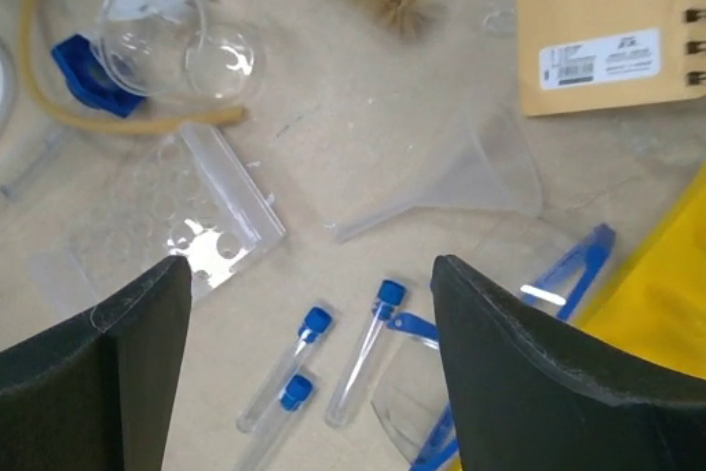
With a horizontal ruler's zero at the left edge of the photo, which has the larger reading, the blue cap near x=299, y=387 or the yellow rubber hose near x=136, y=127? the blue cap
Tallying items from right to left across the image, does the blue cap near x=299, y=387 get tallied before the yellow rubber hose near x=136, y=127? yes
